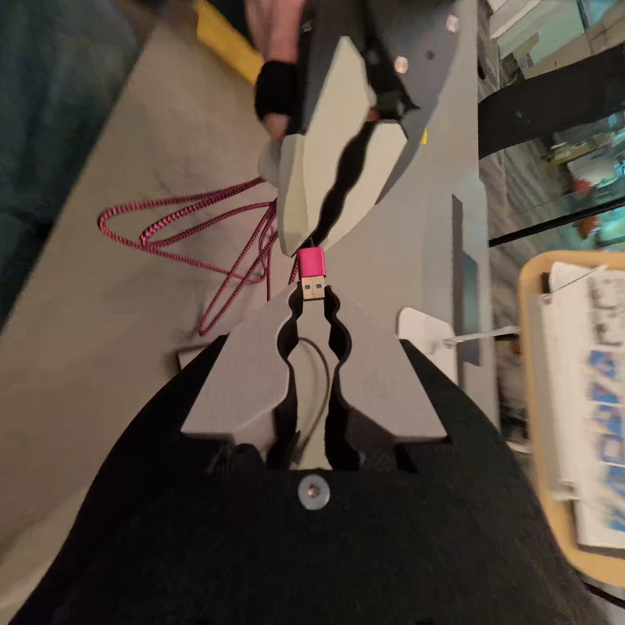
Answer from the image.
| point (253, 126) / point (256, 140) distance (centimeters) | 1.7 |
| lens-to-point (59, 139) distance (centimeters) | 22.8 |
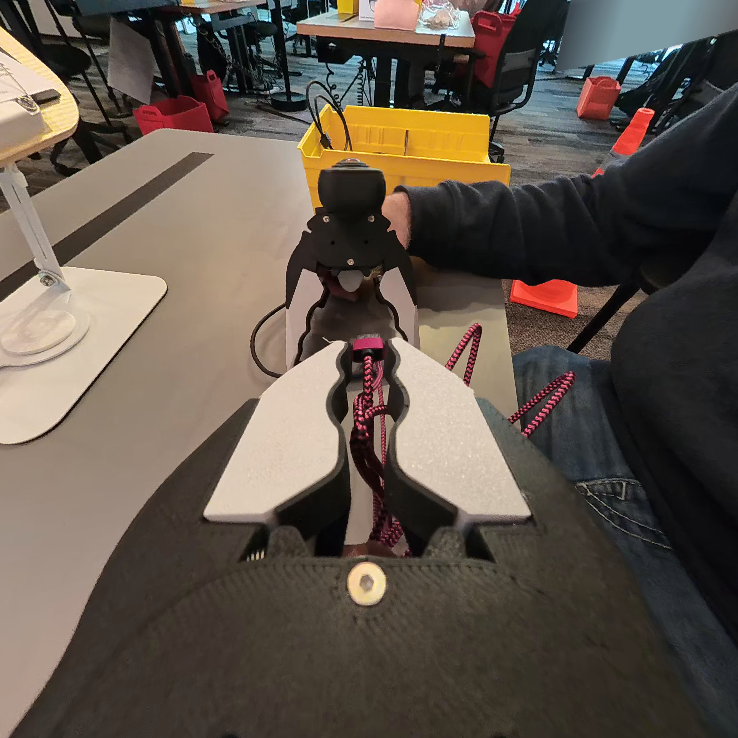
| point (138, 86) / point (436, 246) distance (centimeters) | 375.1 |
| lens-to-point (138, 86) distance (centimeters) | 260.7 |
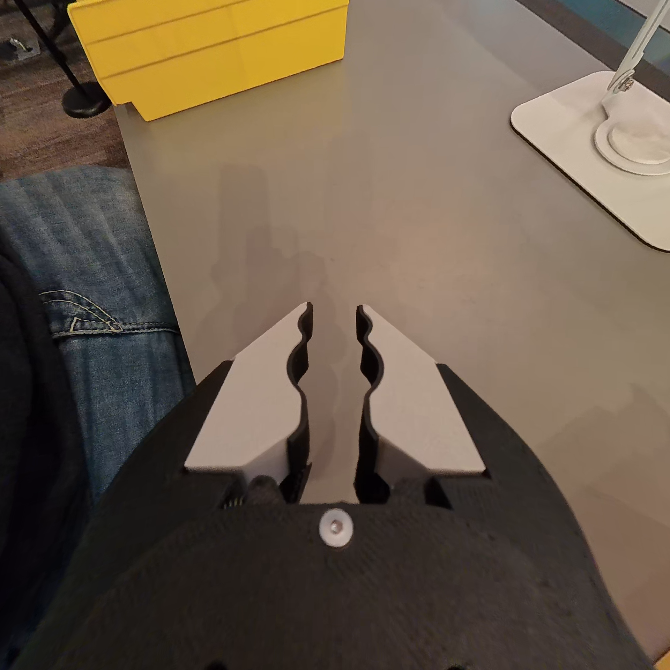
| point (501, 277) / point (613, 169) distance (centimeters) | 18.2 |
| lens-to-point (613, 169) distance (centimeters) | 28.6 |
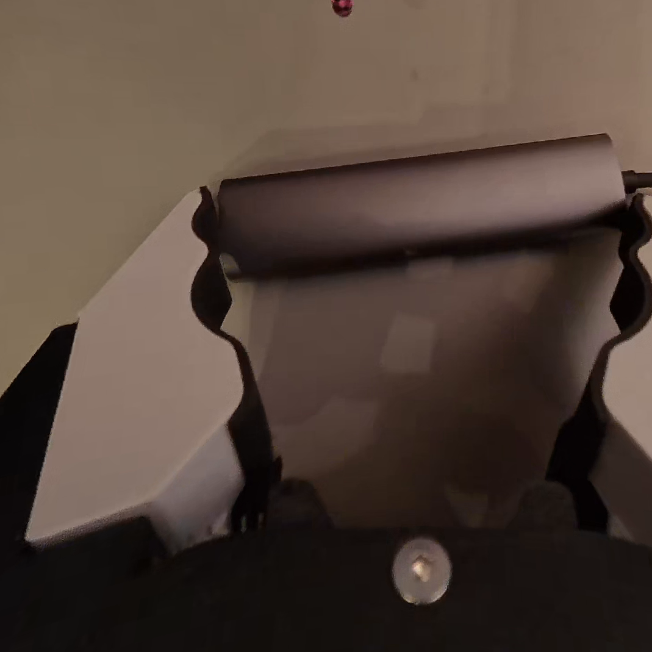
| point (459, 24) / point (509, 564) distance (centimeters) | 15.2 |
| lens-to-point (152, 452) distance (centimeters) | 7.4 |
